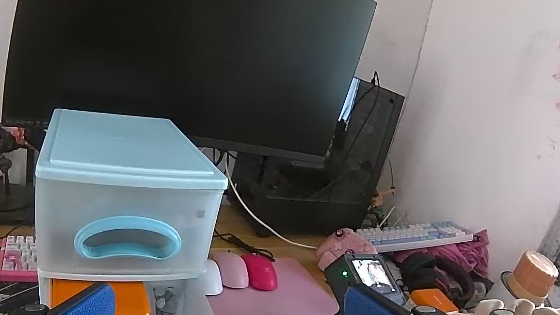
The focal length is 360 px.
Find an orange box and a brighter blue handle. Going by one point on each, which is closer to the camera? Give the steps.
Orange box: pixel (422, 295), depth ≈ 62.5 cm
Brighter blue handle: pixel (117, 236), depth ≈ 29.6 cm
Depths: 29.6 < 62.5
Closer to the camera: brighter blue handle
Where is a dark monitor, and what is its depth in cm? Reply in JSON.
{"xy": [144, 12], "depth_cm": 45.2}
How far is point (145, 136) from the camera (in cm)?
38.1
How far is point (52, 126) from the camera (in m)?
0.349
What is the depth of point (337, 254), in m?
0.756
